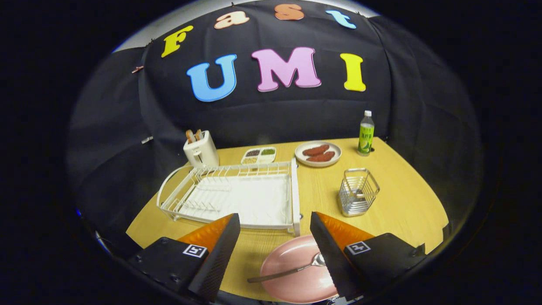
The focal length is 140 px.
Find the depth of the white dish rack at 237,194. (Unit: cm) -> 43.8 centimetres
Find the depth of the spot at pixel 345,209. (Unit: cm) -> 29.5 centimetres
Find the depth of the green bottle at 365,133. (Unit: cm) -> 48.3 centimetres
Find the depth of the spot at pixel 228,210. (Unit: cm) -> 37.6 centimetres
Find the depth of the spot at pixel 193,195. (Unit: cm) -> 45.4 centimetres
